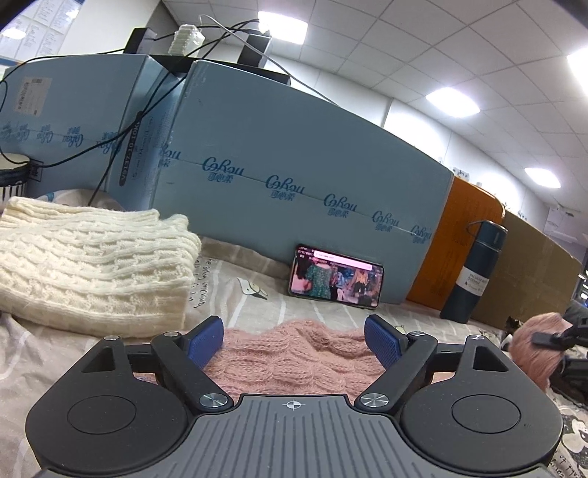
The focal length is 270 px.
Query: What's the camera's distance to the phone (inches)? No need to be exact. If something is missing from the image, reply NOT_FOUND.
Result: 16 in
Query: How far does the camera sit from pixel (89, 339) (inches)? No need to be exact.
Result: 6 in
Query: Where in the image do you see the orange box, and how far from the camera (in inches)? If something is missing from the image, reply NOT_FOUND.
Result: (463, 242), 19 in
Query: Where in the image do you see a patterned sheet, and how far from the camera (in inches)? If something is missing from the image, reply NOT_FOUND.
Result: (257, 290), 13 in
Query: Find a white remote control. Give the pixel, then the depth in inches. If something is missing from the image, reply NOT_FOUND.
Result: NOT_FOUND
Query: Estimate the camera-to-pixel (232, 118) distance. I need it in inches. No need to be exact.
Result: 13 in
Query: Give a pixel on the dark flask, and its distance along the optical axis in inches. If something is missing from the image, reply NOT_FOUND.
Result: (474, 272), 18 in
